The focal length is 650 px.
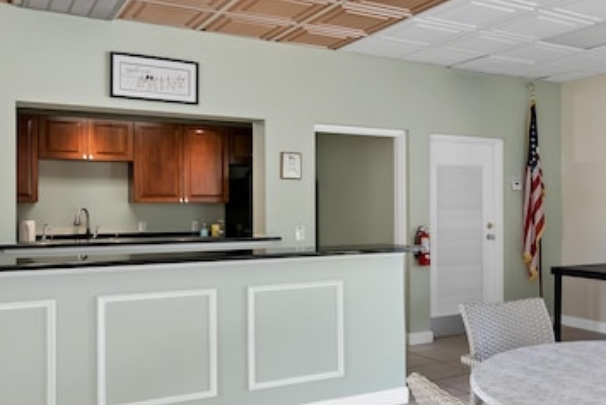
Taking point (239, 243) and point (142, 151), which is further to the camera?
point (142, 151)

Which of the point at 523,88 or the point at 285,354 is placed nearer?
the point at 285,354

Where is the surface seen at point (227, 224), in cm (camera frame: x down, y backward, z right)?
(25, -760, -85)

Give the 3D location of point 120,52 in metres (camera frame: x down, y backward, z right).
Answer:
(-1.15, -5.11, -1.38)

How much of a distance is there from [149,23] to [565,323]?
17.2ft

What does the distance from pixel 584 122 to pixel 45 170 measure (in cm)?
586

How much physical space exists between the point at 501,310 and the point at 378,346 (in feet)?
4.72

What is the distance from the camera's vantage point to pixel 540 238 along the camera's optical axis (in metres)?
6.80

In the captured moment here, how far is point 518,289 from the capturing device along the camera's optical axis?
6912mm

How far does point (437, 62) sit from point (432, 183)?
1192 mm

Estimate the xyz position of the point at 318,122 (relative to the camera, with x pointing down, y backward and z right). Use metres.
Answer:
(-0.73, -5.87, 0.15)

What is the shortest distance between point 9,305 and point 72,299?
282 mm

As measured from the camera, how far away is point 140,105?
204 inches

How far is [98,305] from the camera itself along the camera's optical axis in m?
3.48

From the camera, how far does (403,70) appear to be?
6211mm

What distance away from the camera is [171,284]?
3.66m

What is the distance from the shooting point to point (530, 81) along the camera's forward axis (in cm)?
691

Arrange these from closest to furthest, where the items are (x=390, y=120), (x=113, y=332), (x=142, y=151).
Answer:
(x=113, y=332) < (x=390, y=120) < (x=142, y=151)

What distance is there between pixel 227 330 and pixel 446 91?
3.74m

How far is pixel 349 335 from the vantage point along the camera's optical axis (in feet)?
13.6

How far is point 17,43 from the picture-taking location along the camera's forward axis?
4.80 metres

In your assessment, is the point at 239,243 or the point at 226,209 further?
the point at 226,209

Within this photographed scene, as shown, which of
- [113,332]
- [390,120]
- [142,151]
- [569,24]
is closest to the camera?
[113,332]
